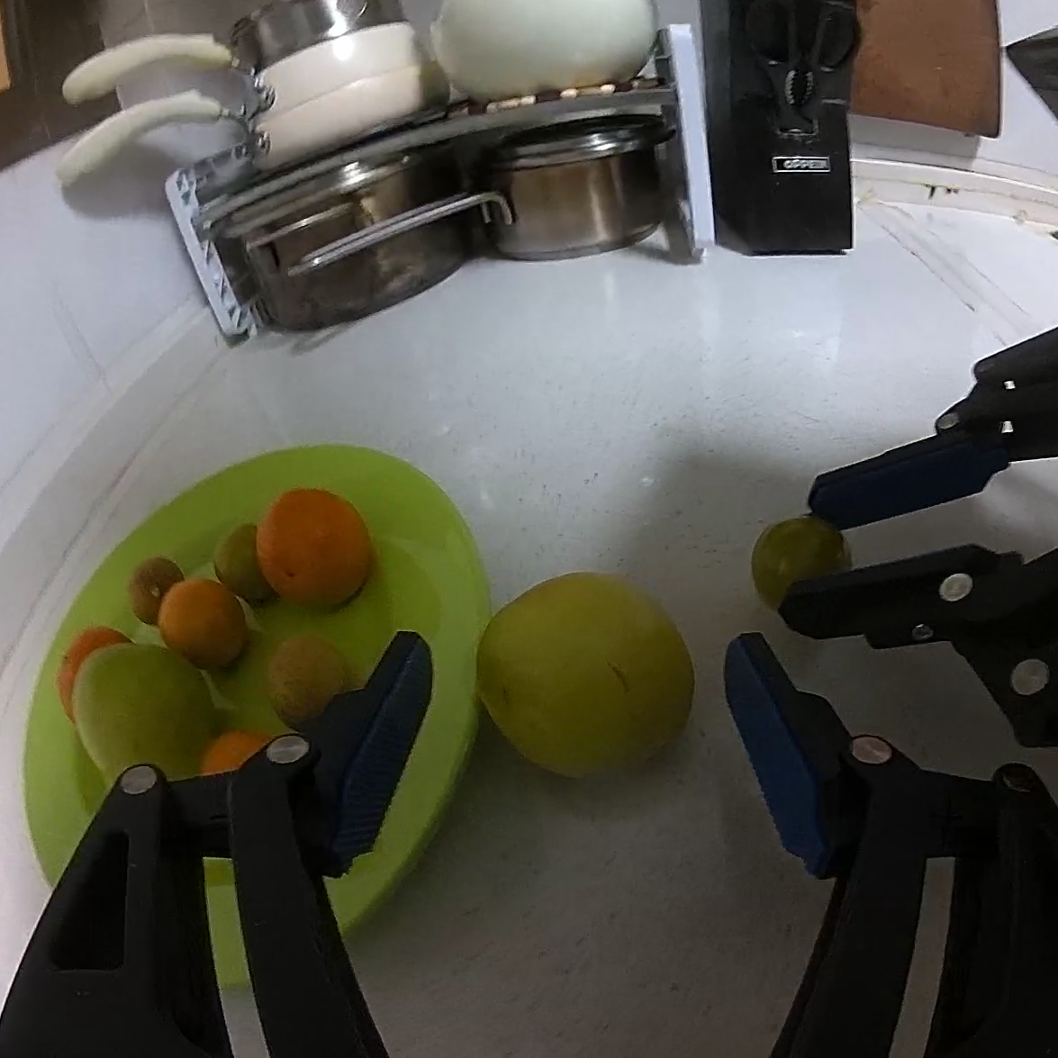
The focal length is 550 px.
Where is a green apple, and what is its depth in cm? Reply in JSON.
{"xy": [585, 669], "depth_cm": 10.8}
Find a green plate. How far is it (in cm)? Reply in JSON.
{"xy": [426, 584], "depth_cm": 16.8}
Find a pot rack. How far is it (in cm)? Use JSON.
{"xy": [211, 190], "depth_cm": 32.9}
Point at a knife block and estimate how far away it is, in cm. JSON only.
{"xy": [781, 182], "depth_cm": 32.0}
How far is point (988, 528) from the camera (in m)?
0.162
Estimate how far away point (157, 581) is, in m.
0.172
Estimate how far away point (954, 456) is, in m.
0.119
